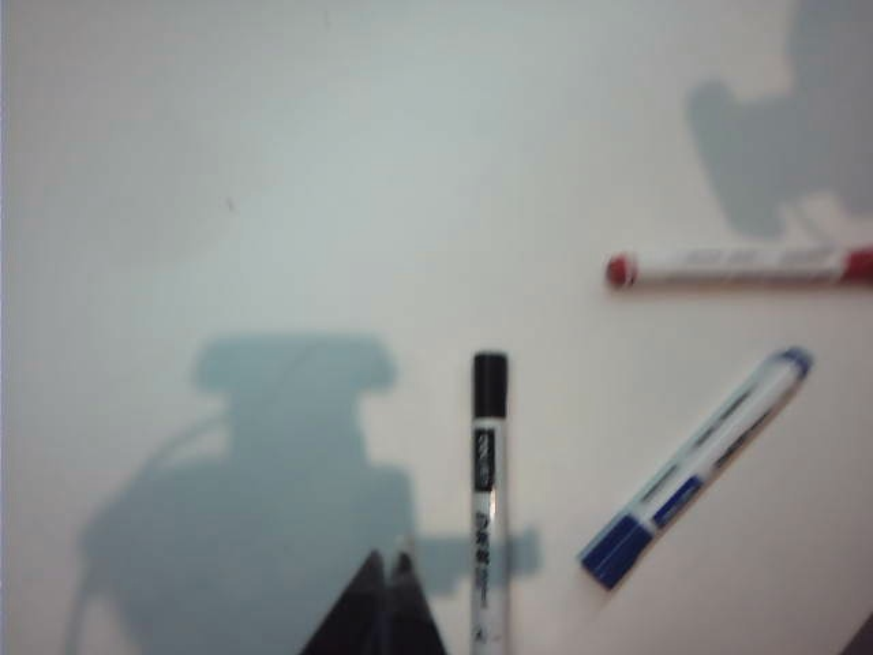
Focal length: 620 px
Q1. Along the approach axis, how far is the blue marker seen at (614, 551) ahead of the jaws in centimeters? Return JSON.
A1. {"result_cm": 12.8}

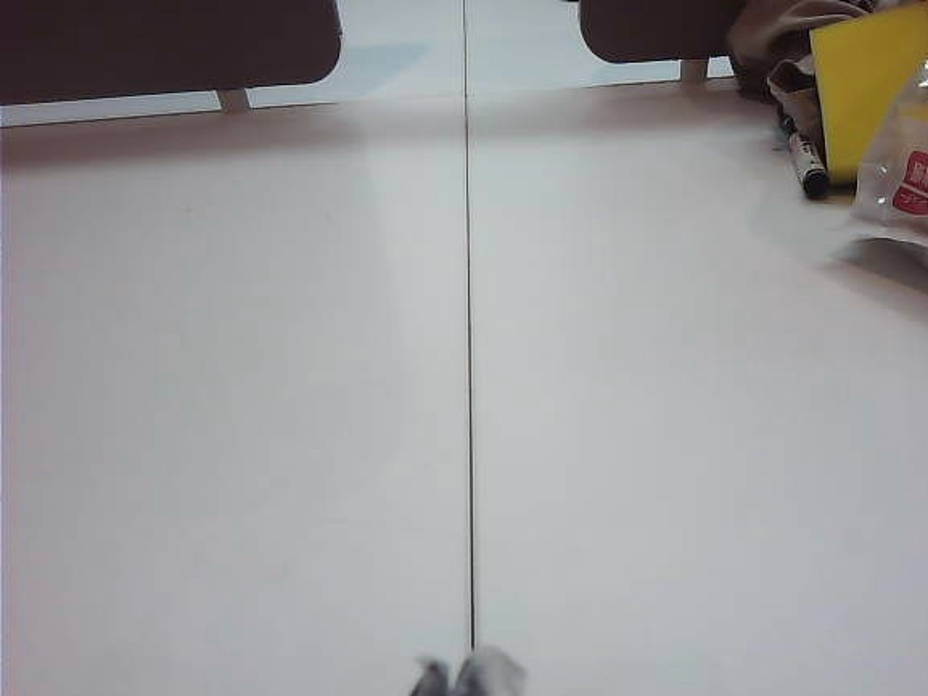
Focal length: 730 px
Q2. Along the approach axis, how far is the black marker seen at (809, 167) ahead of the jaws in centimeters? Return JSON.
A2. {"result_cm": 40.8}

